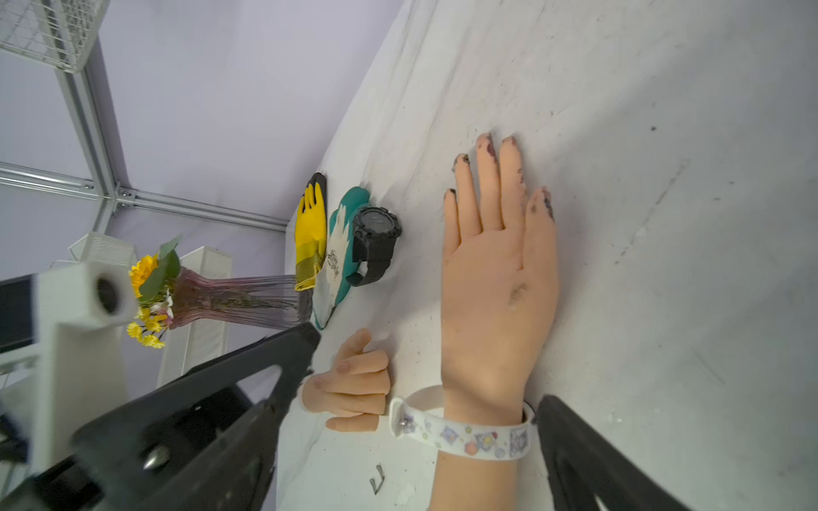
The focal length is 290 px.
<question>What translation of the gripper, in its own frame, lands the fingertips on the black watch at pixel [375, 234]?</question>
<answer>3.2 cm to the left; 3.4 cm down; 21.5 cm forward</answer>
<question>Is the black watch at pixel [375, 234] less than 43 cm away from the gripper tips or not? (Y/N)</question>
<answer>Y</answer>
